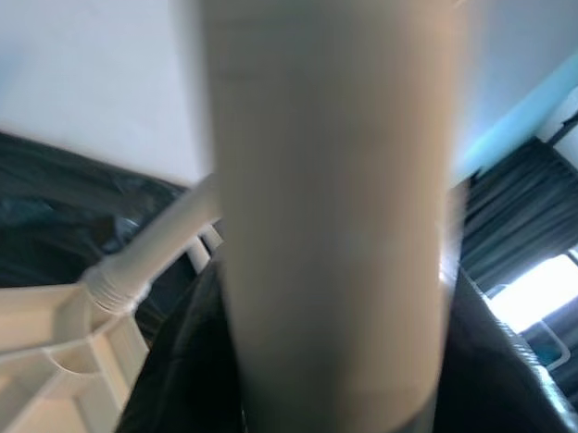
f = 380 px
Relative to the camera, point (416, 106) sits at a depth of 5 cm.
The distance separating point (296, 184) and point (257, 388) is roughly 3 cm.
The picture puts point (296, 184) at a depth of 6 cm.
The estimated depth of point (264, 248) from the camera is 6 cm.
